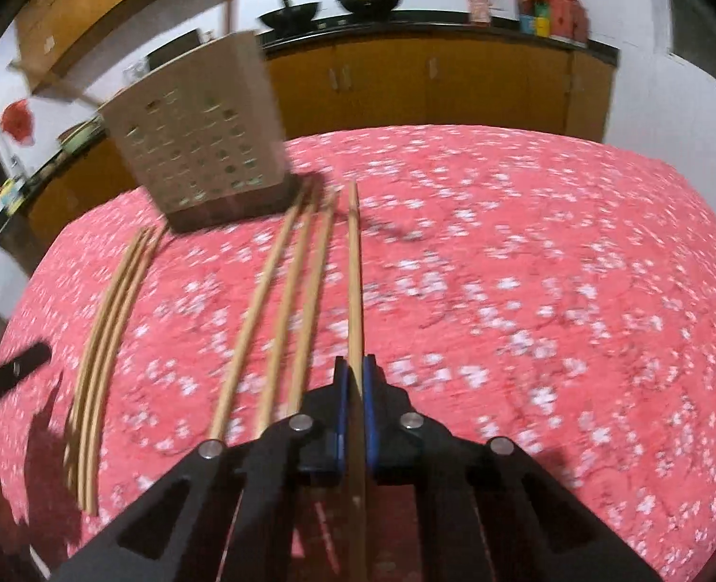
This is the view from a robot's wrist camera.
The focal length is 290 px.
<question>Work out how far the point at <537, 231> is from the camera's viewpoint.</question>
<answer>173 millimetres</answer>
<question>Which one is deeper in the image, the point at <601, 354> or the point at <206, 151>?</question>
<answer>the point at <206, 151></answer>
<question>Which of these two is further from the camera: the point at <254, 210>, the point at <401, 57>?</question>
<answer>the point at <401, 57></answer>
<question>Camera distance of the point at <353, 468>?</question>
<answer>100 millimetres</answer>
